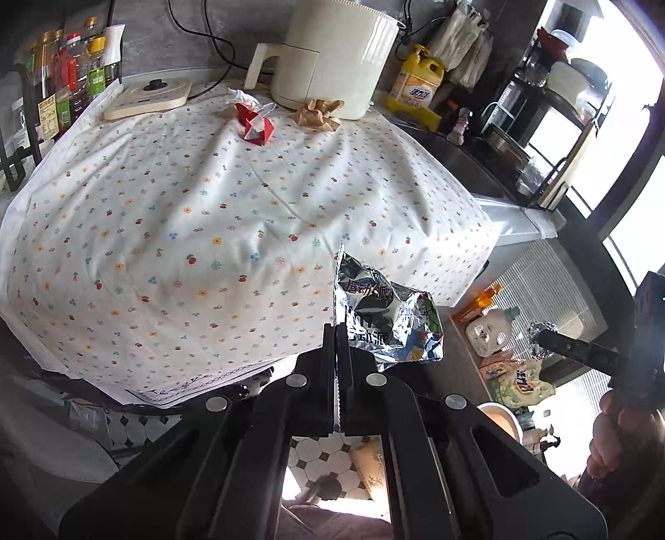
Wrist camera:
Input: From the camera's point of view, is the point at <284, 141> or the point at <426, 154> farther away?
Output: point at <426, 154>
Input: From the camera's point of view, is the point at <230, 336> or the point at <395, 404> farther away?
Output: point at <230, 336>
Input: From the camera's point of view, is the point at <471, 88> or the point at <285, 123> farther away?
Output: point at <471, 88>
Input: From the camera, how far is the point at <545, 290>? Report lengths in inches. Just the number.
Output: 27.2
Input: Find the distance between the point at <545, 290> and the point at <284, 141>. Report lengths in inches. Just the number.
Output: 37.8
